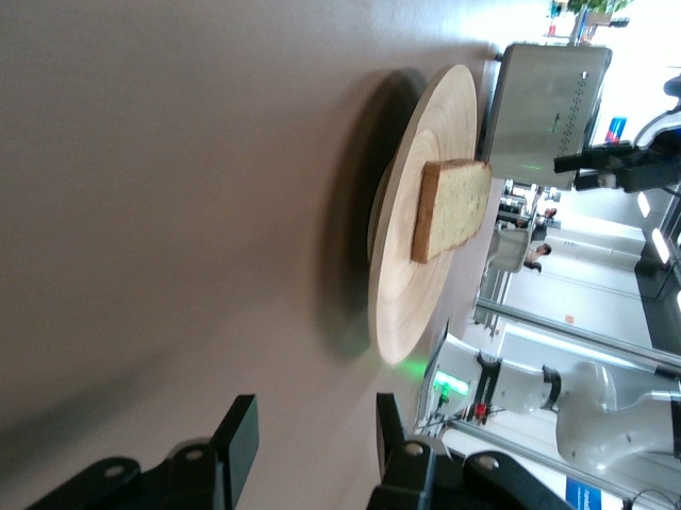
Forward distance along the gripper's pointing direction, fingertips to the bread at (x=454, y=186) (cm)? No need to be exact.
29 cm more.

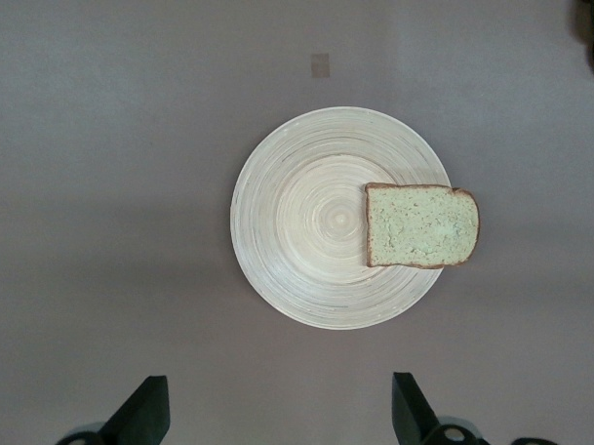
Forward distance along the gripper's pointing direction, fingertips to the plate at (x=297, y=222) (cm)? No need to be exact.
38 cm more.

